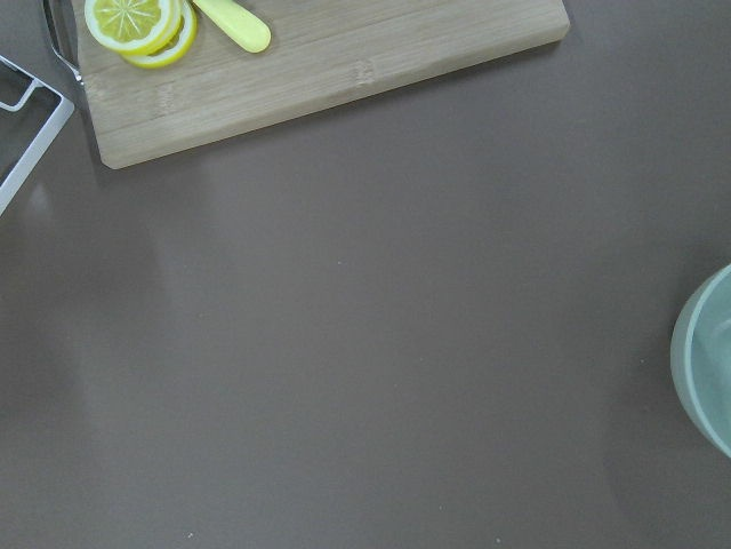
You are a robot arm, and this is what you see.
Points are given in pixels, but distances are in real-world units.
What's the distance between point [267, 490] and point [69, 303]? I'd say 18 cm.
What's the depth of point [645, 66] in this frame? The depth is 37 cm.
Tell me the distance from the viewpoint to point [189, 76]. 36 cm.
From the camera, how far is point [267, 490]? Estimated at 34 cm.
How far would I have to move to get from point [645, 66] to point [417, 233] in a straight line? Somewhere around 20 cm.
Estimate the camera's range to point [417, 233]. Somewhere near 36 cm.
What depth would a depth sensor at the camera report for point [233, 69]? Somewhere near 36 cm.
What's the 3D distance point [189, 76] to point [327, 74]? I get 9 cm.
